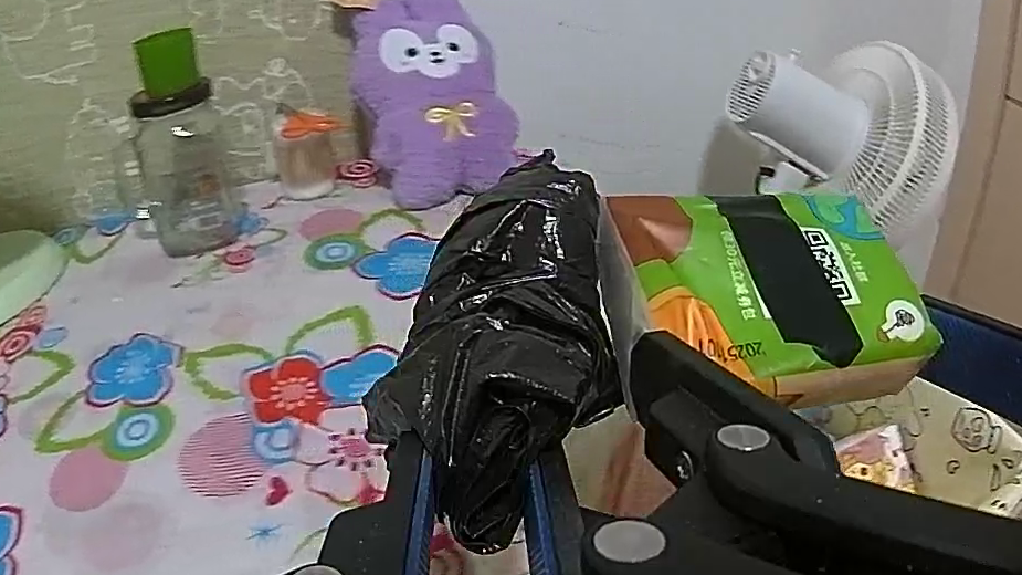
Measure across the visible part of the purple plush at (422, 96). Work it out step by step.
True size ≈ 11.9 cm
Edge pixels: (371, 115), (493, 71)
Size in pixels = √((493 - 371)² + (115 - 71)²) = 130 px
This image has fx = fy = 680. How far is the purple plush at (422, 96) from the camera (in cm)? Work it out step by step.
Depth = focal length × true size / size in pixels = 680 × 11.9 / 130 = 62.2 cm
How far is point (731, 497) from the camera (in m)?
0.08
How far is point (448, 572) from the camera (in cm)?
28.6
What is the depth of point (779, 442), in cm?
8.2
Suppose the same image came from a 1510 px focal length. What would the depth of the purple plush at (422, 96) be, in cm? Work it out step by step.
Depth = focal length × true size / size in pixels = 1510 × 11.9 / 130 = 138.2 cm
